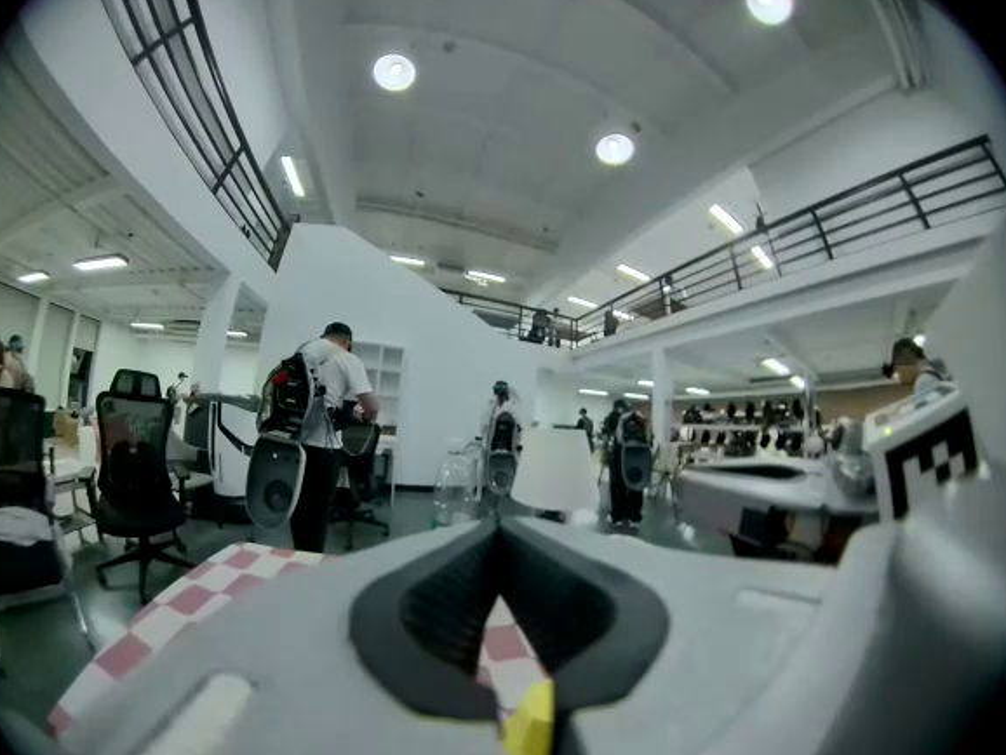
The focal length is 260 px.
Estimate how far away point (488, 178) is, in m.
4.02
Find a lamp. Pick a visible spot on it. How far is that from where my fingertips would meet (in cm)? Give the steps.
Where the fingertips would meet: pixel (506, 513), depth ~ 11.0 cm
Lamp: pixel (554, 479), depth ~ 51.9 cm
Forward = object depth - fingertip depth = 51.9 - 11.0 = 40.9 cm
Right of the fingertips ~ 12.8 cm
Down from the fingertips ~ 12.5 cm
Straight-line distance = sqrt(forward**2 + right**2 + down**2) = sqrt(40.9**2 + 12.8**2 + 12.5**2) = 44.6 cm
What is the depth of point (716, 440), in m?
2.82
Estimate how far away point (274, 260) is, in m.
2.60
